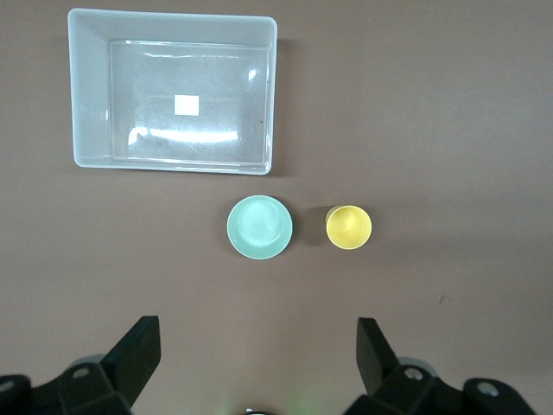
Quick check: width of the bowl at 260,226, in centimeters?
About 12.7 centimeters, judging by the image.
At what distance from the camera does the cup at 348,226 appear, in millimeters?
Estimated at 631 millimeters.
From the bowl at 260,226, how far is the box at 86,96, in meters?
I get 0.376 meters.
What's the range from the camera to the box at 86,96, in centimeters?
It's about 55.5 centimeters away.
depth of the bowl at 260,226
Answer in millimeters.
659 millimeters.
